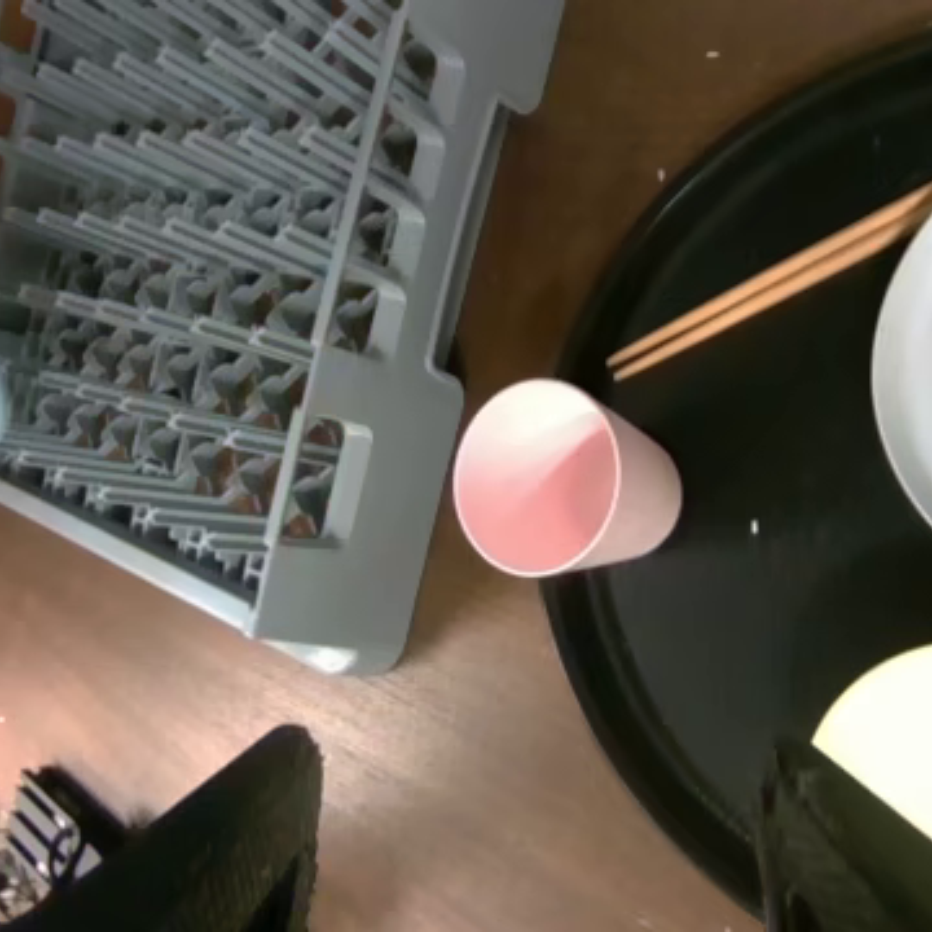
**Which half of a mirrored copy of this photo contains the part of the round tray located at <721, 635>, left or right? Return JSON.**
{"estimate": "left"}

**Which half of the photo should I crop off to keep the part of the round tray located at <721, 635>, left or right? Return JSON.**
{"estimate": "left"}

